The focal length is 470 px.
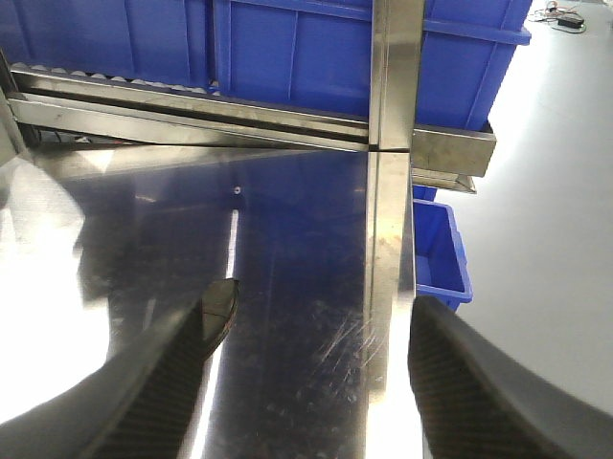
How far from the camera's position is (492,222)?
6.286ft

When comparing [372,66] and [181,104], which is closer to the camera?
[372,66]

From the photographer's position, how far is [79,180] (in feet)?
2.21

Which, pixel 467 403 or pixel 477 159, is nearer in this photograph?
pixel 467 403

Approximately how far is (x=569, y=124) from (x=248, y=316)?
2.64 meters

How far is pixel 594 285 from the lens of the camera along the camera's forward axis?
1.65m

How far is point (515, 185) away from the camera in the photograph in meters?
2.13

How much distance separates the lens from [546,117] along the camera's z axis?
264.5 centimetres

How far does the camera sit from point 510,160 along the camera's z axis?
2.29 m

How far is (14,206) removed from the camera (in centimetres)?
62.2

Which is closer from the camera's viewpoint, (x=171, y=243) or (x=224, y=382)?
(x=224, y=382)

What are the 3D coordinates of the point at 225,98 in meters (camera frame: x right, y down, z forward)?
(-0.129, -0.186, 0.765)

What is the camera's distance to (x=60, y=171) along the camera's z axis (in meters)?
0.69

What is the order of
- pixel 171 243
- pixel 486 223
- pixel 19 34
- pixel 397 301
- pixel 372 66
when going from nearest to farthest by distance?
pixel 397 301 → pixel 171 243 → pixel 372 66 → pixel 19 34 → pixel 486 223

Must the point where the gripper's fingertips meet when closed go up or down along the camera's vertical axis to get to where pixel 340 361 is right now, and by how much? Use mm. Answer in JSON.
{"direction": "down", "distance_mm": 98}

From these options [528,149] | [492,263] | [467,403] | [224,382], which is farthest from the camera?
[528,149]

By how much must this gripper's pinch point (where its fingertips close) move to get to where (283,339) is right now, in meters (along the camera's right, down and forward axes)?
(-0.020, 0.085, 0.310)

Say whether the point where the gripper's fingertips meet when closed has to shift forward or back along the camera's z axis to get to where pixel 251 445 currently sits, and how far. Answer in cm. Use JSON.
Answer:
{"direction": "forward", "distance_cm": 23.4}

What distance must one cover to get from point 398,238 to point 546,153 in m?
2.12

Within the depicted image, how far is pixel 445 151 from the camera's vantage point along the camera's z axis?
29.89 inches

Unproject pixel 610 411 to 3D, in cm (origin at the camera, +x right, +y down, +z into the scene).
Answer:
(81.7, 53.3, 127.5)

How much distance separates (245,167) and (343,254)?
0.24 metres

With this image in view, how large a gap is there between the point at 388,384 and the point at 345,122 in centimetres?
45.5

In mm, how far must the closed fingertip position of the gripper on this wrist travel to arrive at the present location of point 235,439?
281

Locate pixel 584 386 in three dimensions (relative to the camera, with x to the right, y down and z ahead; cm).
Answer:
(78.2, 48.8, 133.8)

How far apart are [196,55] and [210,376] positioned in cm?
57.8
